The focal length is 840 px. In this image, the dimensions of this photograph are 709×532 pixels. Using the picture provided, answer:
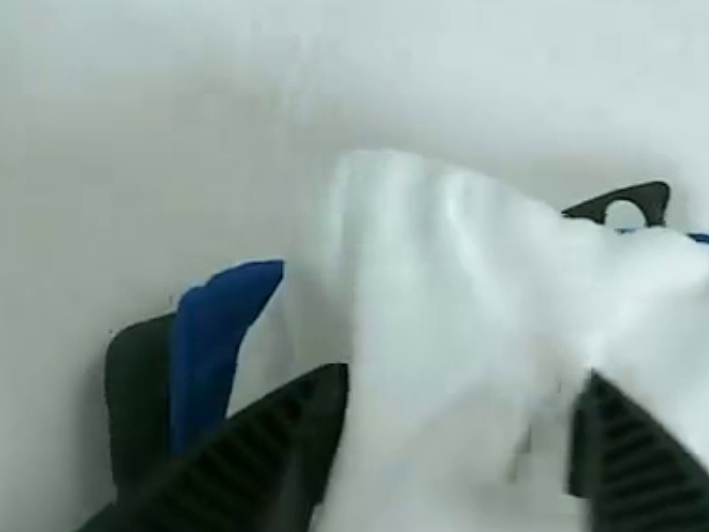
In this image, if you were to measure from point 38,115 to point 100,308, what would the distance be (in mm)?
46

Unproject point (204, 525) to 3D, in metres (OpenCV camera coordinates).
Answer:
(-0.017, 0.030, 0.097)

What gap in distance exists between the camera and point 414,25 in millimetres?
207

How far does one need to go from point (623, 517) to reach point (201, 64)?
0.147m

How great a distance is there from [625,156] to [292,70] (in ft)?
0.283

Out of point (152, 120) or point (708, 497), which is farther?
point (152, 120)

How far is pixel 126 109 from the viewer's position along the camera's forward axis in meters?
0.200

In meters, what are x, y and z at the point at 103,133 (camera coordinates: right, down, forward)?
(-0.058, -0.031, 0.200)

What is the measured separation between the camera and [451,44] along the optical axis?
0.682ft

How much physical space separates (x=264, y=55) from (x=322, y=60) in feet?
0.045

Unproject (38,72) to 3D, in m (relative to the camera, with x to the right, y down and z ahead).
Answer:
(-0.072, -0.044, 0.198)

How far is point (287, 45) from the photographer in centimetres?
20.4

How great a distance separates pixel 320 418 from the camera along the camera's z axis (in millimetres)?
120

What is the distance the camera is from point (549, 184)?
8.25 inches

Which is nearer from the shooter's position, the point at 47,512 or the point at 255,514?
the point at 255,514

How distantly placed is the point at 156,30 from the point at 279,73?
3.0 centimetres

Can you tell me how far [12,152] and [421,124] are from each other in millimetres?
95

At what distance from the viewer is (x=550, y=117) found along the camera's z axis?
0.689 feet

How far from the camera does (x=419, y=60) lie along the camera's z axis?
0.207 m

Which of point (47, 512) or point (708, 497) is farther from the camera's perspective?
point (47, 512)

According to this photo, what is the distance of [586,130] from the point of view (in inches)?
8.30
